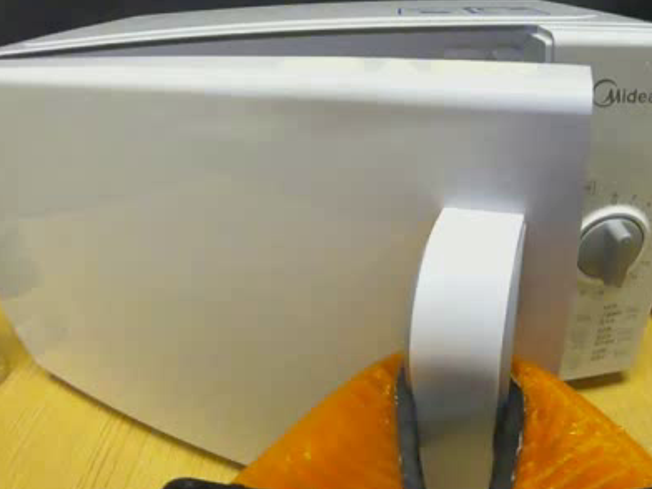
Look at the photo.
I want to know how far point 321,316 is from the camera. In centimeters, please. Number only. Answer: 15.9
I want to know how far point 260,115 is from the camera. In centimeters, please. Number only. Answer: 13.3
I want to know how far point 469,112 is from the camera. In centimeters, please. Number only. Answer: 11.5
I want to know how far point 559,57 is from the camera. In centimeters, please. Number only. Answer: 18.4
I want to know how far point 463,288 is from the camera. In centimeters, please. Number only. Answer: 11.6
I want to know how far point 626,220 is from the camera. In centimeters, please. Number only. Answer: 22.4
